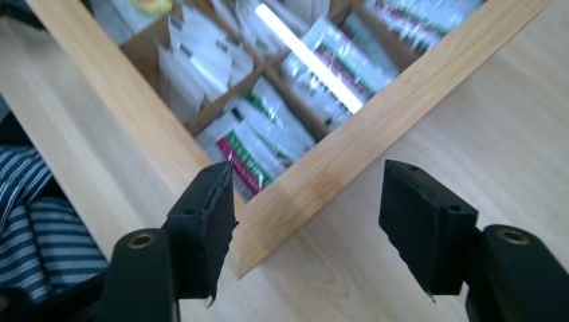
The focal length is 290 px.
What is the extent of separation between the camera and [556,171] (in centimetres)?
21.9

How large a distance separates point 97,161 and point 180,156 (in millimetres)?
137

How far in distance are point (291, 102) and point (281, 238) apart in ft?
0.246

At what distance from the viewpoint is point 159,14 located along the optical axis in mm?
196

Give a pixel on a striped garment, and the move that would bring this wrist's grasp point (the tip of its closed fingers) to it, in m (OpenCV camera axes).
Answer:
[32,222], offset (-0.218, 0.042, 0.129)

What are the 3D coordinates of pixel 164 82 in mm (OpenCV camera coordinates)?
(-77, -51, 188)

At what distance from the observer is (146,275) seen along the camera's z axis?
0.184ft

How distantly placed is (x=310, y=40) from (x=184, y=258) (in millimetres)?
141

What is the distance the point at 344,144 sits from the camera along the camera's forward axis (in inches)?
5.47

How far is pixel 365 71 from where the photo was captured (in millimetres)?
158

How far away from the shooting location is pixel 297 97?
161 mm

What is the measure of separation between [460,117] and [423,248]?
7.76 inches

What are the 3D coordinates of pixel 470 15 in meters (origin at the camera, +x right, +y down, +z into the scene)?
(0.104, -0.081, 0.160)

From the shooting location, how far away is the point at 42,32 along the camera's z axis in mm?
268

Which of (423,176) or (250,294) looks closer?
(423,176)

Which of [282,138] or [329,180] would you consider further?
[282,138]

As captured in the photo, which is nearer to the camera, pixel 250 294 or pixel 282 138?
pixel 282 138

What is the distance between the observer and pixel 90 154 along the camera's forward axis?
0.772ft
